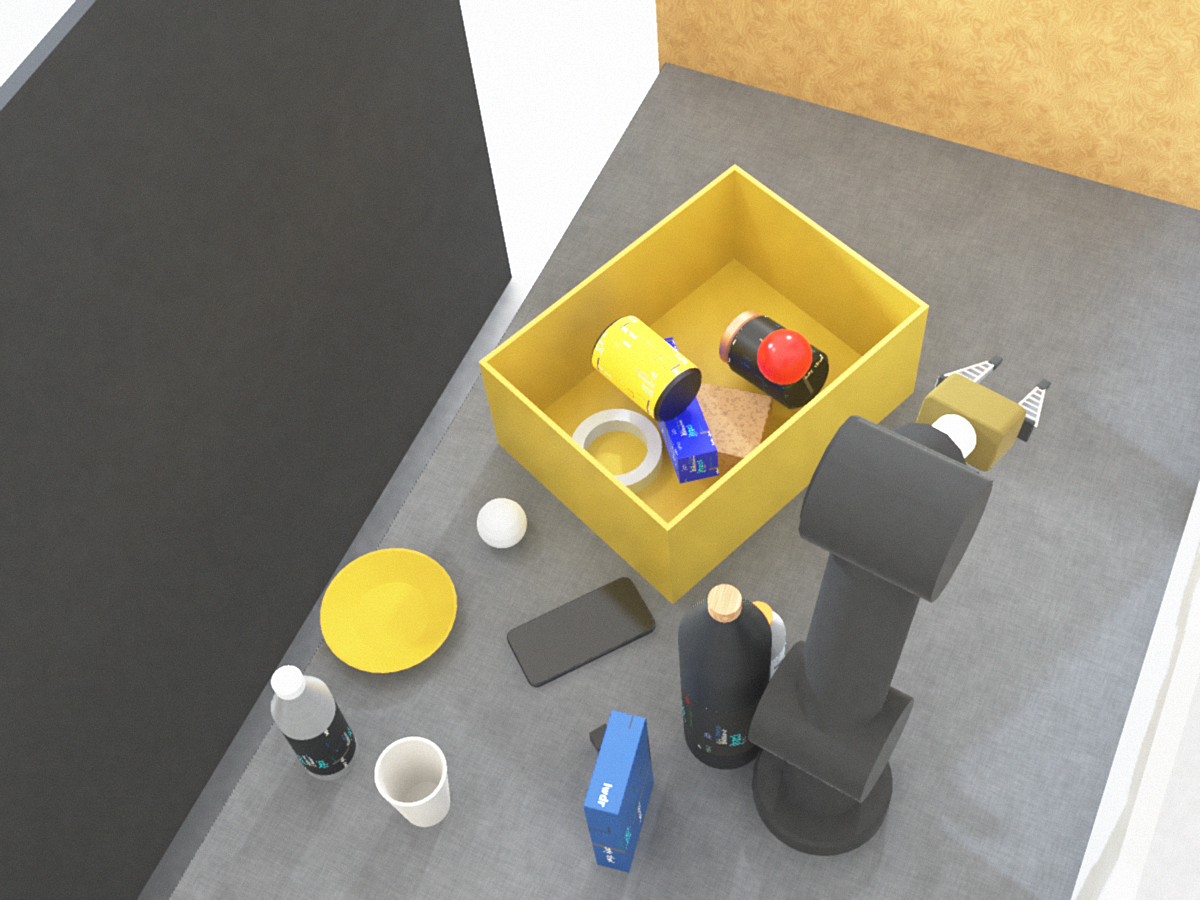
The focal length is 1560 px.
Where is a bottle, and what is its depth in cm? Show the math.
Location: (723, 676)
Edges: (680, 677), (769, 677)
Size in the image = 769 - 680 = 89 px
Physical size ~ 8.4 cm
Distance from the camera = focal length * physical size / size in the image = 1560 * 8.4 / 89 = 147.2 cm
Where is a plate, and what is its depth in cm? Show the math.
Location: (388, 610)
Edges: (326, 641), (450, 579)
Size in the image = sqrt((450 - 326)**2 + (641 - 579)**2) = 139 px
Physical size ~ 15.3 cm
Distance from the camera = focal length * physical size / size in the image = 1560 * 15.3 / 139 = 171.7 cm
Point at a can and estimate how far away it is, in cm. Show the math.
Location: (646, 368)
Edges: (602, 332), (689, 404)
Size in the image = sqrt((689 - 602)**2 + (404 - 332)**2) = 113 px
Physical size ~ 12.6 cm
Distance from the camera = focal length * physical size / size in the image = 1560 * 12.6 / 113 = 173.9 cm
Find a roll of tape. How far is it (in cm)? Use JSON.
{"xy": [631, 426], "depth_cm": 184.3}
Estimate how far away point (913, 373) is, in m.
1.822
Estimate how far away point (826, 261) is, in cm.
181.6
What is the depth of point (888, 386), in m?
1.789
